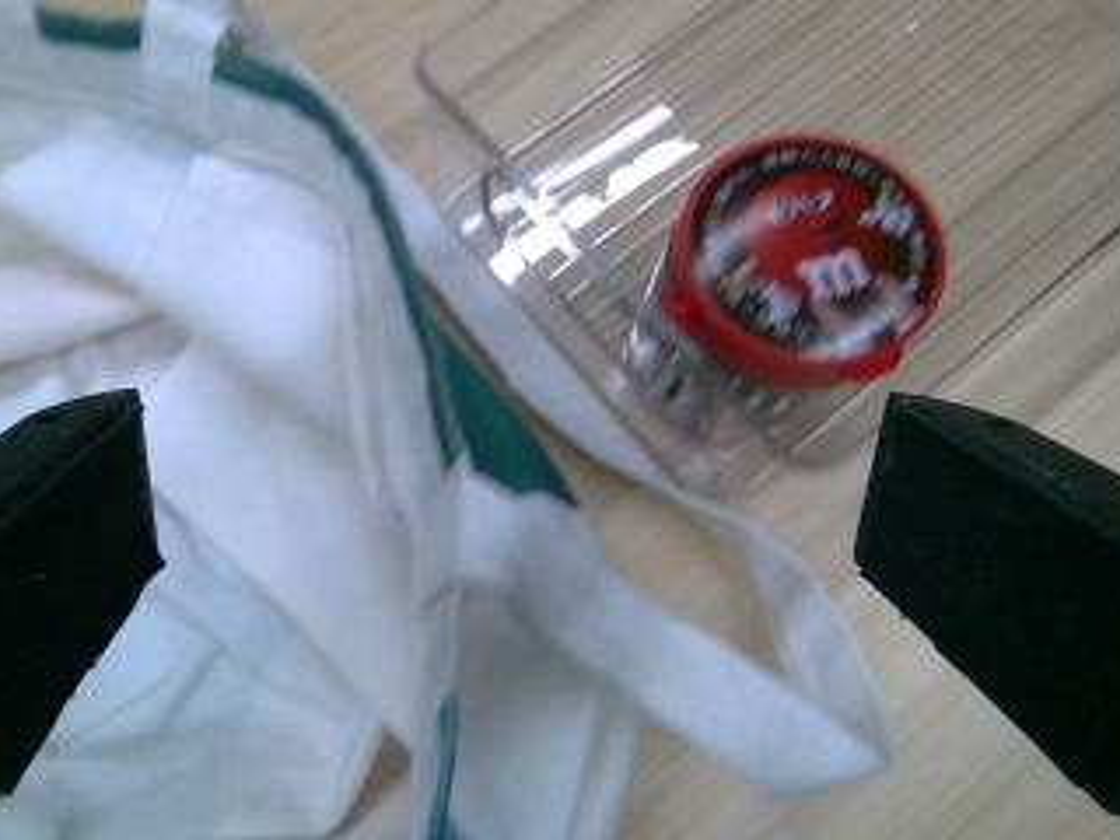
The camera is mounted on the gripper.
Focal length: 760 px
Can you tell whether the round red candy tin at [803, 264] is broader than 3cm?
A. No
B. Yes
B
